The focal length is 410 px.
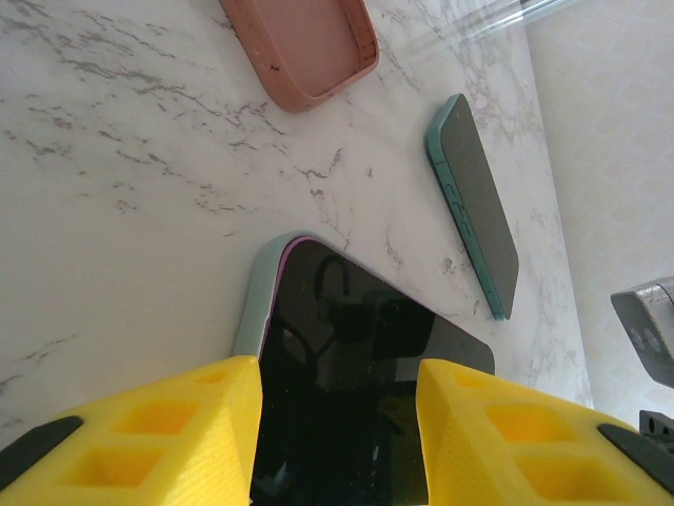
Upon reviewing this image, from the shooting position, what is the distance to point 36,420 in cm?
7.2

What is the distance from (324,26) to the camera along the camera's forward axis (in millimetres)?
161

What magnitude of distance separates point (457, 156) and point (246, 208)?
0.528 feet

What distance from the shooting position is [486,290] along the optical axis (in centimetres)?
26.9

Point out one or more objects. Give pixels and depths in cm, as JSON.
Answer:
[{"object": "black-screened phone", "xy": [358, 369], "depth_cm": 12.8}, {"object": "pale grey case", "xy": [253, 311], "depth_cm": 10.8}]

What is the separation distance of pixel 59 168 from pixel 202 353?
0.166 feet

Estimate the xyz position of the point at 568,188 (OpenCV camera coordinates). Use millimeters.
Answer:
(352, -95, 620)

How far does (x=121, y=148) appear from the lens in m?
0.09

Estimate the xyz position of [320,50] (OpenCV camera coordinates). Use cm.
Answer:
(-0.6, -7.7, 15.7)

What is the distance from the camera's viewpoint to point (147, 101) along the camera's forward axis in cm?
9.8

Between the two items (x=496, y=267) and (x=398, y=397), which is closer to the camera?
(x=398, y=397)

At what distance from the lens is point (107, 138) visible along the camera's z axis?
8.9cm

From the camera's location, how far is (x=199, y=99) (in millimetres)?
110

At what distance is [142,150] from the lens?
9.5cm

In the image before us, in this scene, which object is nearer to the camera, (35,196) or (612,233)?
(35,196)

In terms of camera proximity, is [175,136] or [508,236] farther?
[508,236]

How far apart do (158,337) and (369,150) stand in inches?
4.75

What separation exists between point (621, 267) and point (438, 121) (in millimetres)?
514
